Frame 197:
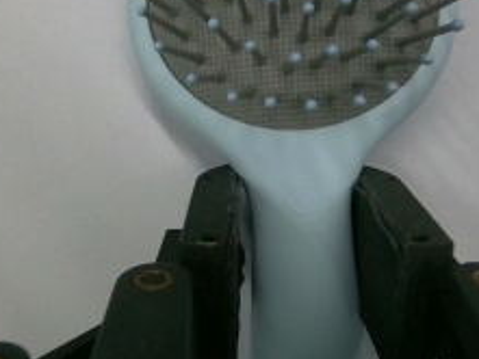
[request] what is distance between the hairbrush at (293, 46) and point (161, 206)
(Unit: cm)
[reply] about 6.8 cm
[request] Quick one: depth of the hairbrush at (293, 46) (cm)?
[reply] about 9.1 cm
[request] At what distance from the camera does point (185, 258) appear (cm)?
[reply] about 7.5 cm
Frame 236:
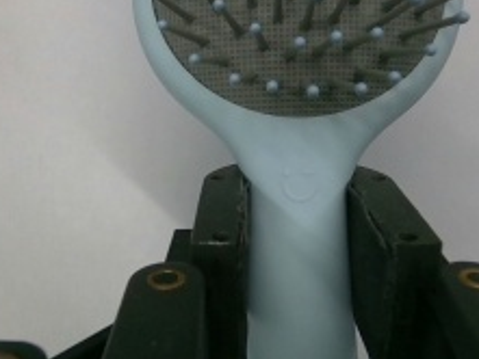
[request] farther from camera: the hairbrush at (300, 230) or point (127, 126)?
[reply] point (127, 126)
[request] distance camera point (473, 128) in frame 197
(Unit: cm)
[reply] about 13.4 cm
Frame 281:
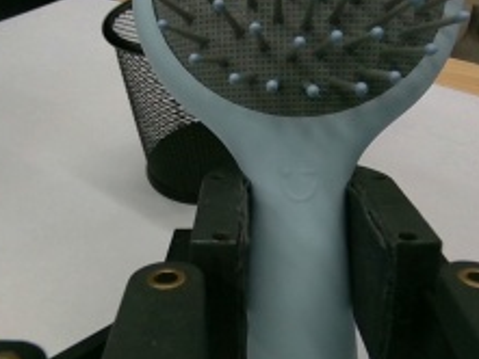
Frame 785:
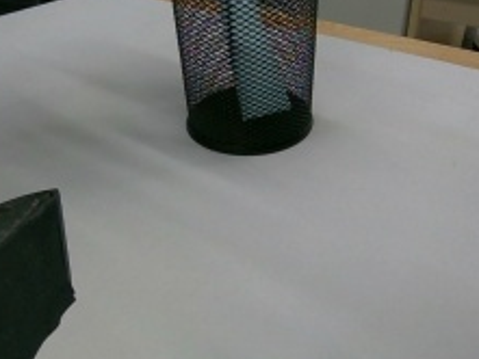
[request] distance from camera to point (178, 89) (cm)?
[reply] about 36.1 cm
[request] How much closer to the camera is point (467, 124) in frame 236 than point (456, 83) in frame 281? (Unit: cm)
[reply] 22.9 cm
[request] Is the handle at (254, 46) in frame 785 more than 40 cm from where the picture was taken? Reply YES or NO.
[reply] NO
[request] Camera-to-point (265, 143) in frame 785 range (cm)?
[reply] about 28.0 cm
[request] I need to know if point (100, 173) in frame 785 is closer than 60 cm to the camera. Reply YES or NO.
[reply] YES
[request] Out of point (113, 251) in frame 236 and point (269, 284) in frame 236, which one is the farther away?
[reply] point (113, 251) in frame 236
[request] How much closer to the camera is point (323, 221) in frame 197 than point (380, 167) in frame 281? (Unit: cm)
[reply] 19.5 cm
